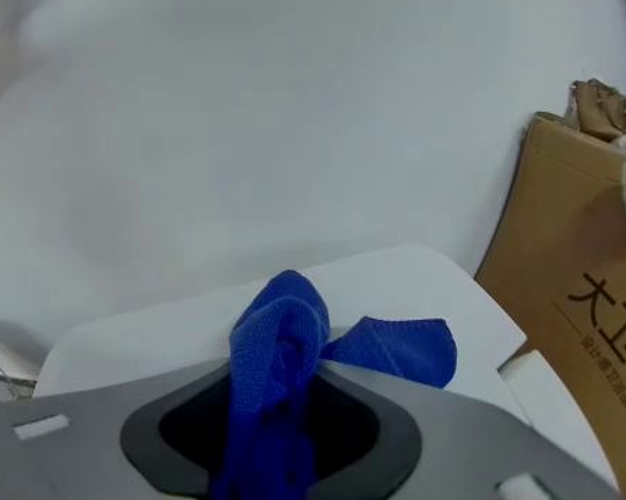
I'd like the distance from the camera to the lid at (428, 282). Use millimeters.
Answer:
184 mm
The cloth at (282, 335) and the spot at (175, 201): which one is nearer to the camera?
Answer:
the cloth at (282, 335)
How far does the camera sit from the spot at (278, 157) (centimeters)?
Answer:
25.1 cm
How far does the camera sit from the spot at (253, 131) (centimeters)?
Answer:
22.6 cm
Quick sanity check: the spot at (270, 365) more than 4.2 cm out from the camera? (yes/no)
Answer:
yes
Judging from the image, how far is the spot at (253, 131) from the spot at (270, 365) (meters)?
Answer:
0.244 m
